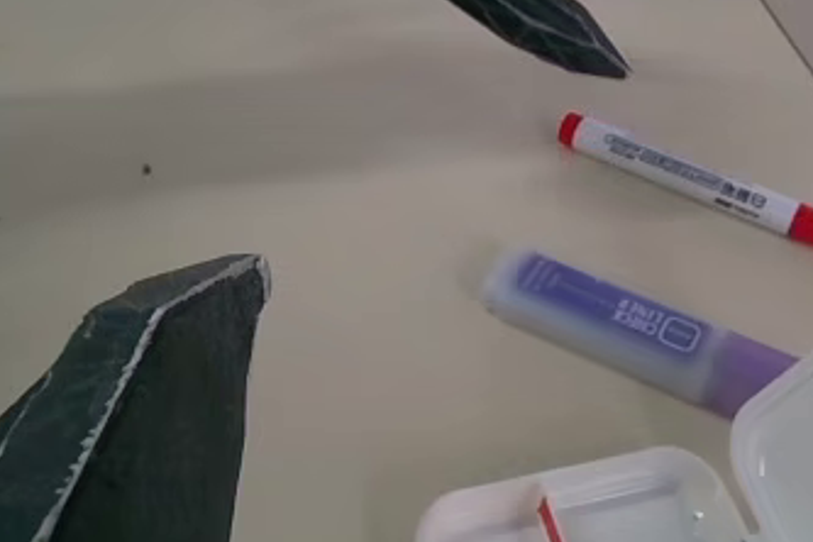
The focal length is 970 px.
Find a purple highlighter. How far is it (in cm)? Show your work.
Pixel: (704, 364)
Endpoints: (621, 369), (648, 301)
Size in the image = sqrt((648 - 621)^2 + (369 - 301)^2) = 73 px
Physical size ≈ 2.3 cm
Distance = focal length * physical size / size in the image = 970 * 2.3 / 73 = 30.6 cm
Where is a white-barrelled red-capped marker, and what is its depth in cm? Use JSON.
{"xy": [592, 135], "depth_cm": 37.7}
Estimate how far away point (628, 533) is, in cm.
25.8
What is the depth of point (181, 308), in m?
0.080
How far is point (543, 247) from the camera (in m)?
0.344
